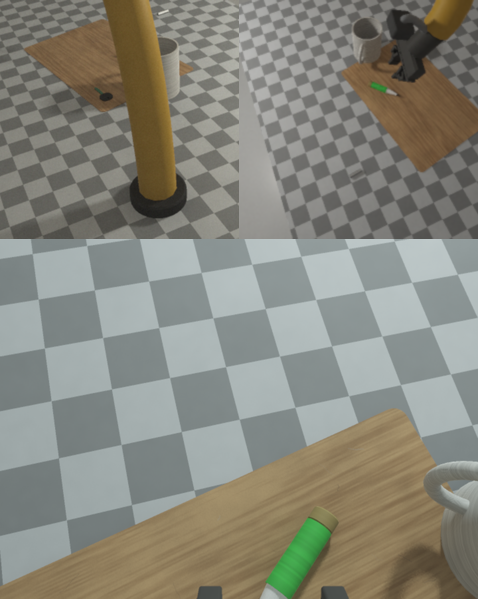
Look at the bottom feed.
viewer distance to the point at (385, 529) - 30 cm
camera proximity the point at (100, 340) vs the marker at (300, 555) - The marker at (300, 555)
less depth (the point at (28, 406) vs the point at (405, 303)) - The point at (28, 406)
